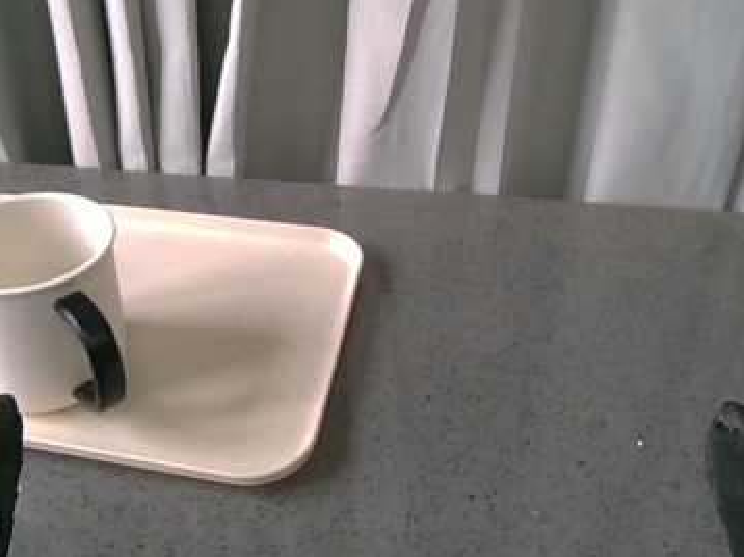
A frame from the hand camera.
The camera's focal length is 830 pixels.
What's the spacing between the jaw tips and the mug, in inches? 15.4 inches.
